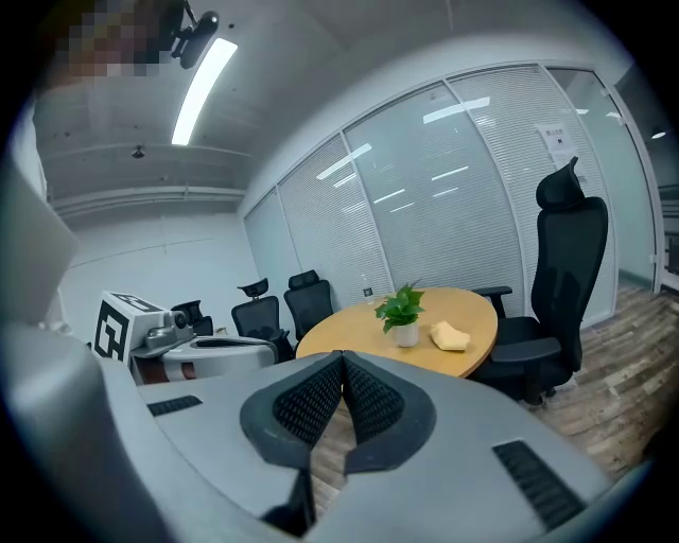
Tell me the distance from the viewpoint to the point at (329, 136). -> Along the camera's viewing axis, the point at (329, 136) is 55.5 inches out.
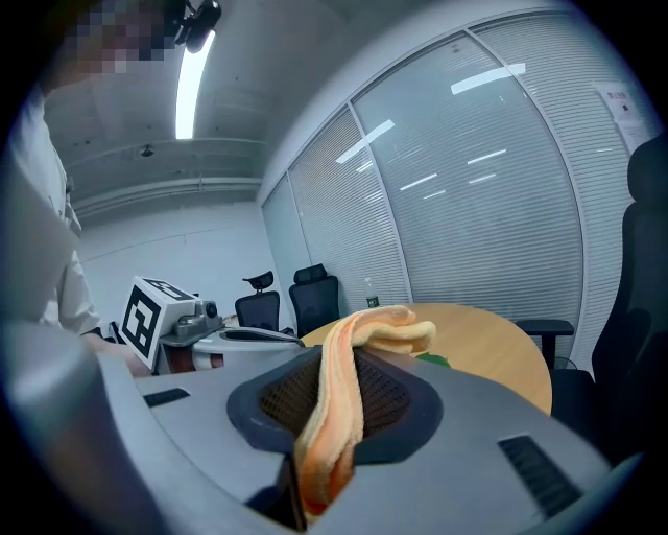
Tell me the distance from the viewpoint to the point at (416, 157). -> Along the camera's viewing axis, the point at (416, 157) is 31.8 inches out.
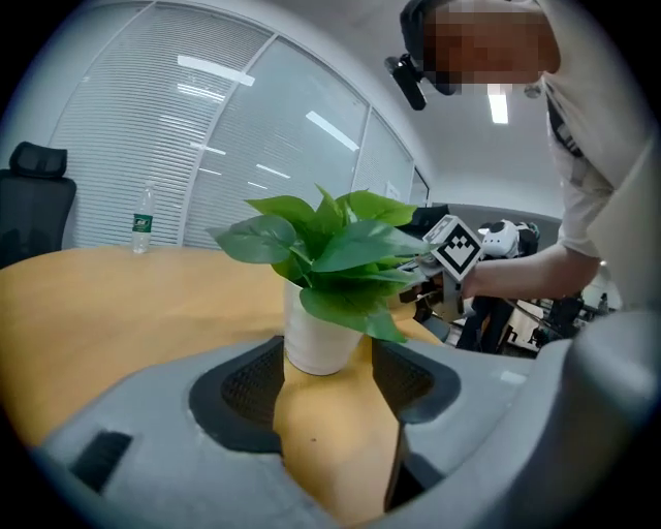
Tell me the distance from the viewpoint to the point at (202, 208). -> Along the camera's viewing axis, the point at (202, 208) is 25.9 inches out.
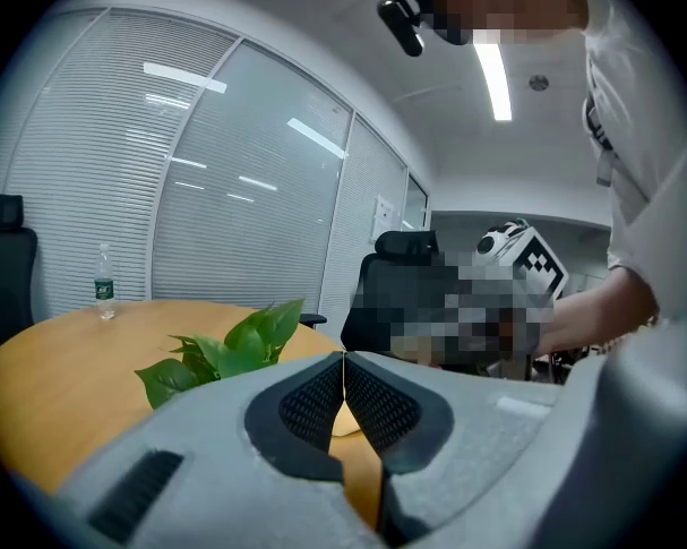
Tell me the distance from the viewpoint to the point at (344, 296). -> Along the camera's viewing axis, the point at (344, 296) is 60.9 inches out.
